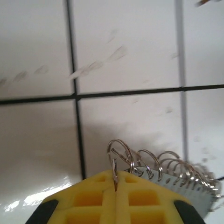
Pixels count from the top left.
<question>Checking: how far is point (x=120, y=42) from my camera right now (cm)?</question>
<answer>Approx. 14.0 cm.</answer>
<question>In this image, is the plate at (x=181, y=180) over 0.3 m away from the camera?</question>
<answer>No.</answer>
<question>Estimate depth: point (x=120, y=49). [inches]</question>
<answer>Approx. 5.5 in.</answer>
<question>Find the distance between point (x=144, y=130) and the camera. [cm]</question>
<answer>Approx. 15.3 cm.</answer>
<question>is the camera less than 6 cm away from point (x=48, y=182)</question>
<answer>No.</answer>
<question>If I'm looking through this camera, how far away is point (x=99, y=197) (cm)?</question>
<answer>Approx. 7.2 cm.</answer>
